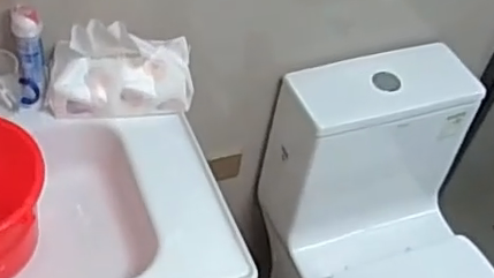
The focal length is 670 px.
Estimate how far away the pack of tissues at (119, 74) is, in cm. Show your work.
Edges: (50, 68), (189, 68)
Physical span ≈ 21.1 cm
Span in pixels = 189 - 50 = 139 px
Distance = focal length × physical span / span in pixels = 670 × 21.1 / 139 = 101.7 cm
